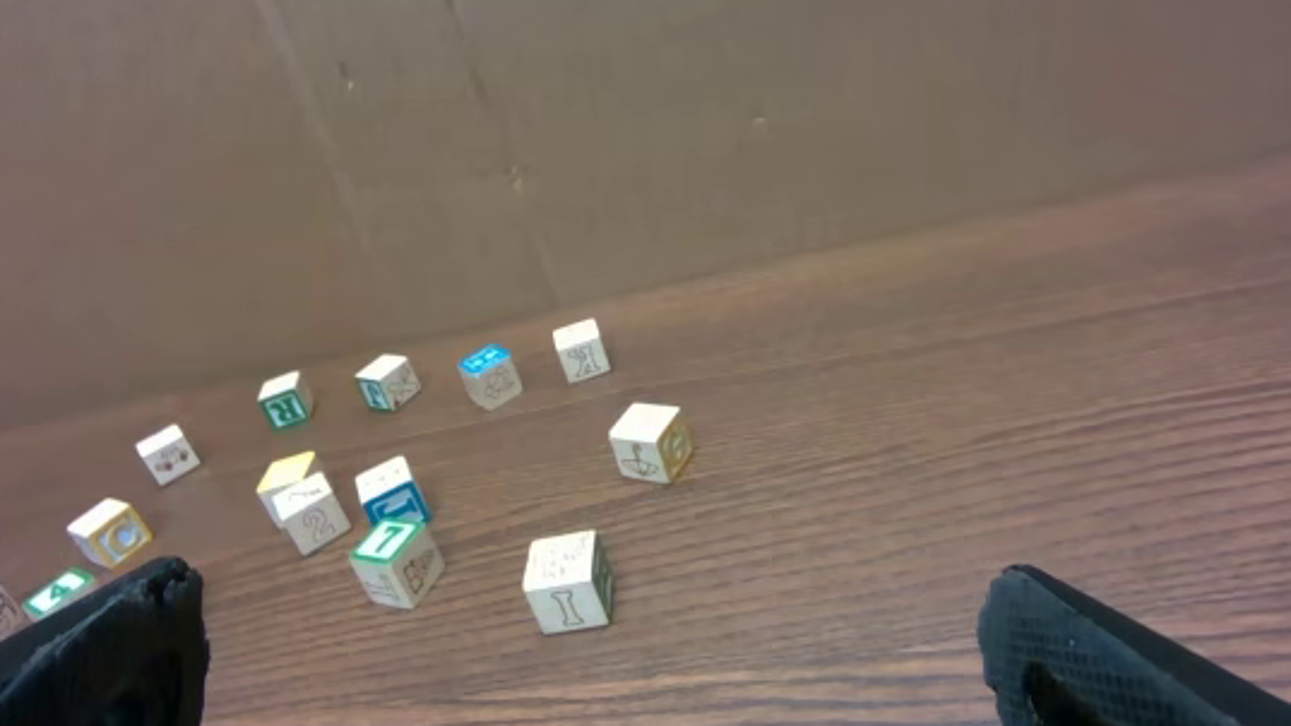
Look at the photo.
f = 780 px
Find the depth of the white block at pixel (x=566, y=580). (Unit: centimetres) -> 33
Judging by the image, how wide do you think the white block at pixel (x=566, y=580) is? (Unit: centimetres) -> 4
